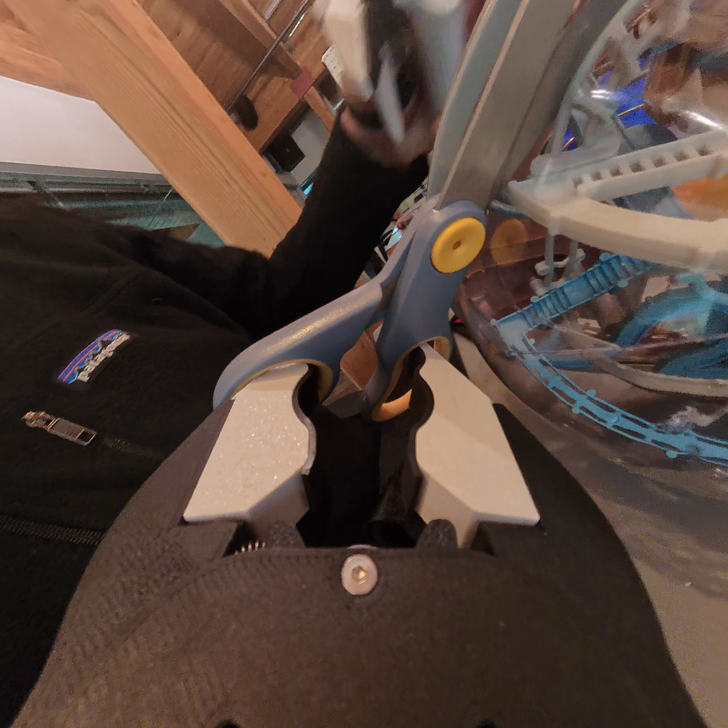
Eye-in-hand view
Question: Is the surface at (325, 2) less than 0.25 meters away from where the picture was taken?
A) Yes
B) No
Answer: A)

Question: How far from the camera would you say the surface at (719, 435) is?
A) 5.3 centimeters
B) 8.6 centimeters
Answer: B)

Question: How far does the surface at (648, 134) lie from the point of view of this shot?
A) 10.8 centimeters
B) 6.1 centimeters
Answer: B)

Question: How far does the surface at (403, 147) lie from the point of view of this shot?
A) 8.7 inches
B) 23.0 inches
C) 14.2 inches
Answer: A)

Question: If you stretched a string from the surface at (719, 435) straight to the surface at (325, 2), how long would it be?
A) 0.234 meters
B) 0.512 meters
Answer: A)

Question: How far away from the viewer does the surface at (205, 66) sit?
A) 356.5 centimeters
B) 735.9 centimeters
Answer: A)

